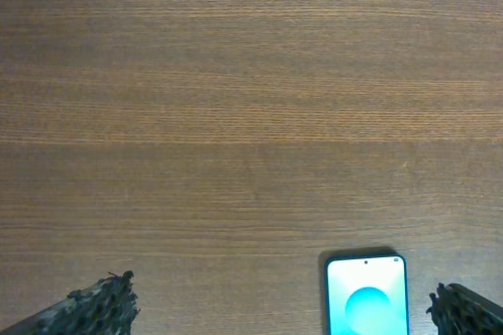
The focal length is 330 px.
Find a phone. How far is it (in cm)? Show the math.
Location: (365, 278)
Endpoints: (327, 311), (407, 308)
Span in pixels = sqrt((407 - 327)**2 + (311 - 308)**2) = 80 px
Actual span ~ 7.5 cm
Distance from the camera = focal length * actual span / span in pixels = 330 * 7.5 / 80 = 30.9 cm
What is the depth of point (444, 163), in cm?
31.9
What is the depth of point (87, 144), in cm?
29.2
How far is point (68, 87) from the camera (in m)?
0.292
